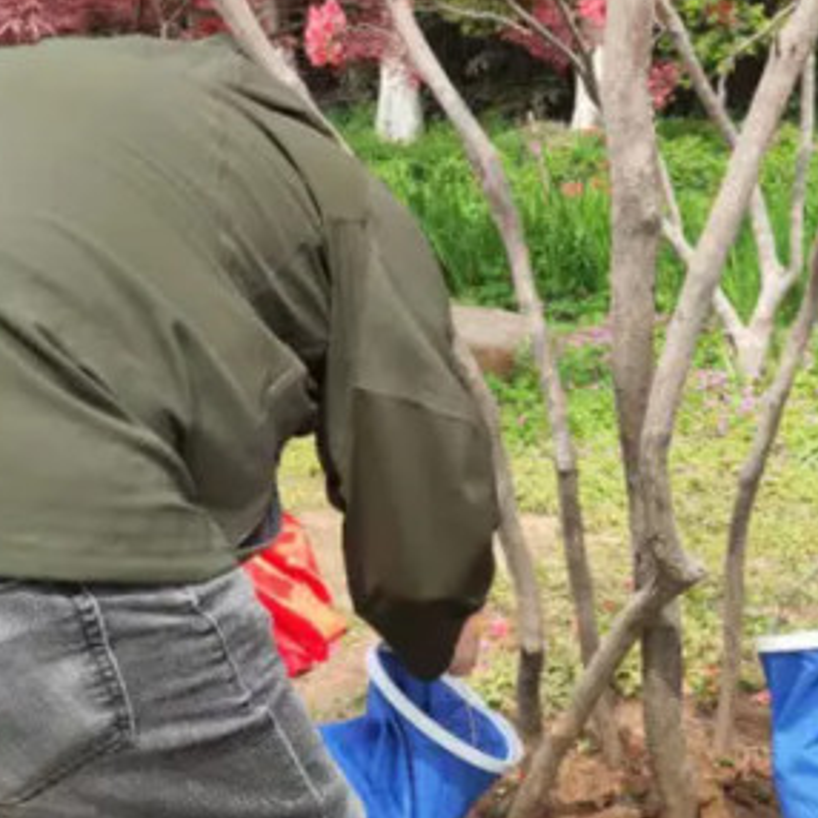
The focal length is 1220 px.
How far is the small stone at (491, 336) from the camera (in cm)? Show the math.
Edges: (458, 339), (531, 339)
True size ≈ 27.6 cm
Apparent size = 531 - 458 = 73 px
Depth = focal length × true size / apparent size = 1220 × 27.6 / 73 = 461.3 cm
